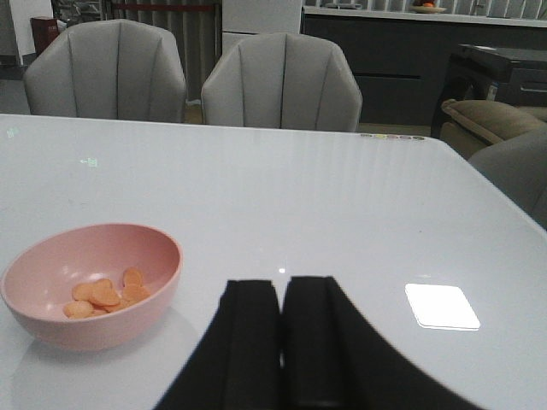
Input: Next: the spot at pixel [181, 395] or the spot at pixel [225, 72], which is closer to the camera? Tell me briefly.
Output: The spot at pixel [181, 395] is closest.
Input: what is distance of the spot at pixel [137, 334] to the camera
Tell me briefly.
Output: Maybe 312 millimeters.
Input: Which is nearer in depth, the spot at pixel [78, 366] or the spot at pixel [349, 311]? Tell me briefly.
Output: It looks like the spot at pixel [349, 311] is nearer.
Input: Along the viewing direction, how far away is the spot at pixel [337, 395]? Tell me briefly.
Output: About 71 millimeters from the camera.
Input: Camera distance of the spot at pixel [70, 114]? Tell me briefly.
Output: The camera is 1332 millimeters from the spot at pixel [70, 114].
